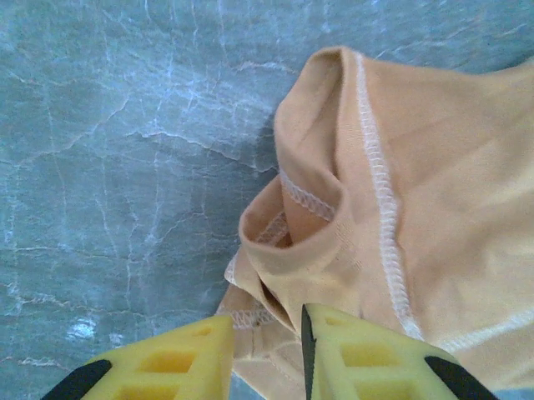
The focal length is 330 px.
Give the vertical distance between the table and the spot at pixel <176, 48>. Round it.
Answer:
It's 0 centimetres up.
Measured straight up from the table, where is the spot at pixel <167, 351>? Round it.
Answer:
Its height is 7 centimetres.
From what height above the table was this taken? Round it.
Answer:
It's 14 centimetres up.
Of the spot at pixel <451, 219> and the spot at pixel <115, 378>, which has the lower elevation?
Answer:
It's the spot at pixel <451, 219>.
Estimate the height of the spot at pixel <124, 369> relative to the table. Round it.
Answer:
Its height is 8 centimetres.
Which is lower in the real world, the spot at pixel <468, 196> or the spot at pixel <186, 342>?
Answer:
The spot at pixel <468, 196> is lower.
